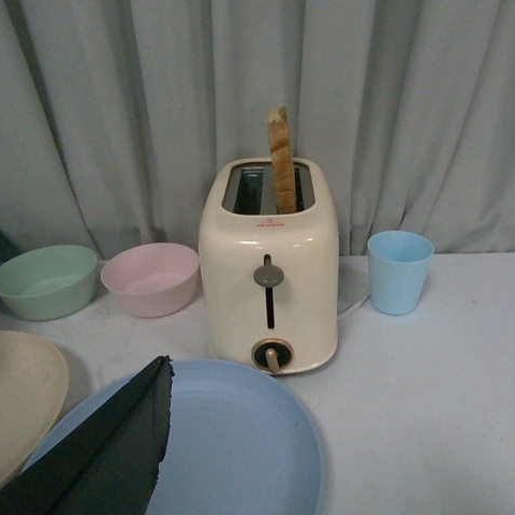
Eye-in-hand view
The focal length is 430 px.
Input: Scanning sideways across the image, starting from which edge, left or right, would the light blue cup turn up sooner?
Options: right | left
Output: right
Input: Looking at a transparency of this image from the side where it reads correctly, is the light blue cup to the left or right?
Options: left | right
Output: right
